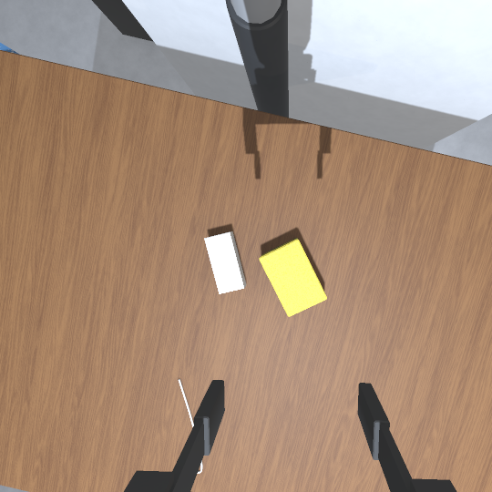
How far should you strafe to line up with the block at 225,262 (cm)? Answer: Roughly 10.3 centimetres to the left.
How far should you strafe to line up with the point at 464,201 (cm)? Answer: Roughly 27.3 centimetres to the right.
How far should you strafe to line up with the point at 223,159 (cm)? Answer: Roughly 10.9 centimetres to the left.
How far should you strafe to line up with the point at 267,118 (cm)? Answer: Roughly 3.8 centimetres to the left.
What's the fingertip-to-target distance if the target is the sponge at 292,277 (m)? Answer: The fingertips are 0.268 metres from the sponge at 292,277.
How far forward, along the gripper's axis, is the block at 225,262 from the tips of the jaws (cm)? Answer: Approx. 27.6 centimetres.
